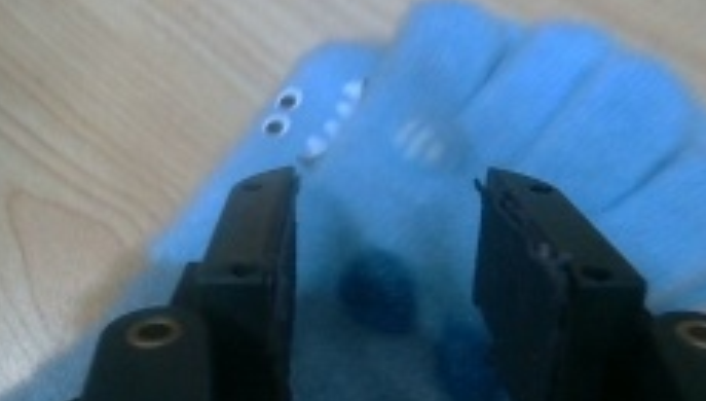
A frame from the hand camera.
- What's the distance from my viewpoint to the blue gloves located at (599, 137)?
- About 12.6 cm.
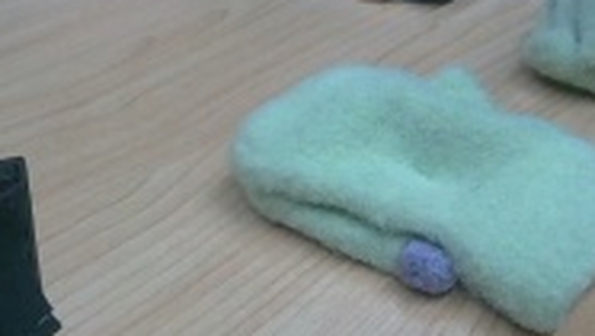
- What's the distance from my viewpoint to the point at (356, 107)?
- About 20.7 cm.
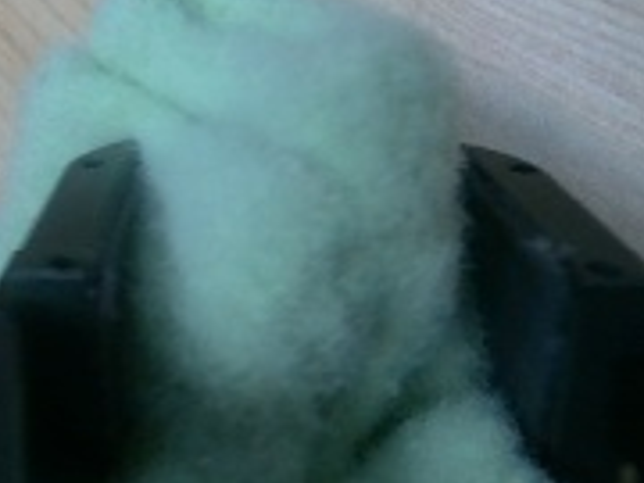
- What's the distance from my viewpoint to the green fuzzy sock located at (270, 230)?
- About 7.8 cm.
